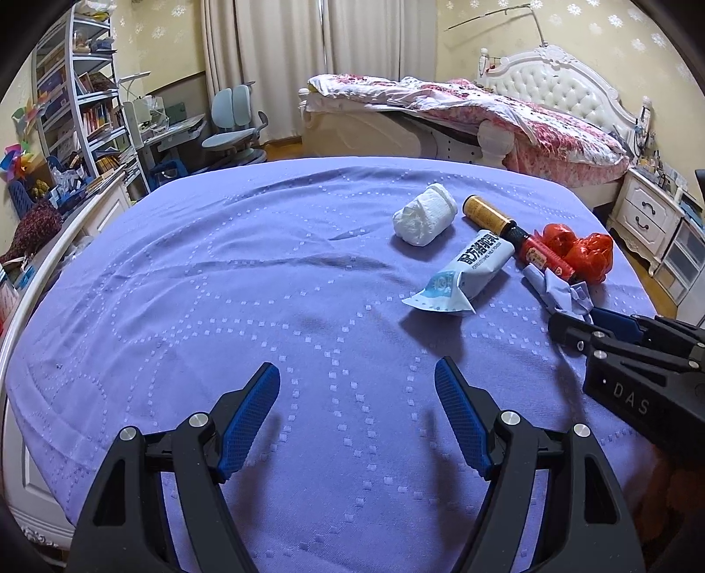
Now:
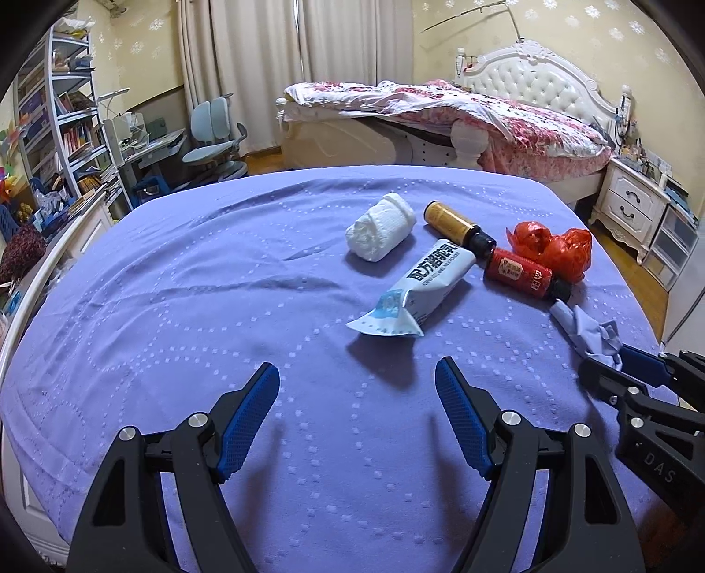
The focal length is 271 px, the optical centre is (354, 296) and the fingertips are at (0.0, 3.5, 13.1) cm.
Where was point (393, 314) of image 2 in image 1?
[446, 294]
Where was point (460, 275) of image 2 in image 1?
[501, 264]
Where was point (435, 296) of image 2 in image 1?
[481, 280]
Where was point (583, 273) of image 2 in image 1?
[604, 275]
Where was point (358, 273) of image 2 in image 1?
[404, 256]
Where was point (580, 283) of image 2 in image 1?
[600, 283]
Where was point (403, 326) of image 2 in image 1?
[456, 304]
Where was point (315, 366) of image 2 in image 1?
[368, 340]
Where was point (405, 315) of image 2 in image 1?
[459, 294]
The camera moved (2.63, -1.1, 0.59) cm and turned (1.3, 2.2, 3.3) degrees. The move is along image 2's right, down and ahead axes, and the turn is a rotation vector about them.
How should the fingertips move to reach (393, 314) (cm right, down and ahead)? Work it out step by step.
In image 1: (446, 294)
Lens distortion: too large to triangulate
Depth ≈ 14.6 cm
Right of the camera = (x - centre x) · depth / focal length = (393 - 354) · 14.6 / 271 = 2.1 cm
Down from the camera = (y - centre y) · depth / focal length = (314 - 296) · 14.6 / 271 = 1.0 cm
Offset = (right, down, depth) - fingertips = (2.1, 1.0, 14.6) - (0.0, 3.5, 13.1) = (2.1, -2.5, 1.5) cm
Between the fingers? no
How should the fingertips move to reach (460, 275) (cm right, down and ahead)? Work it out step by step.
In image 1: (501, 264)
Lens distortion: too large to triangulate
Depth ≈ 16.8 cm
Right of the camera ≈ 7.0 cm
Down from the camera ≈ -1.4 cm
Offset = (right, down, depth) - fingertips = (7.0, -1.4, 16.8) - (0.0, 3.5, 13.1) = (7.0, -4.9, 3.7) cm
Between the fingers? no
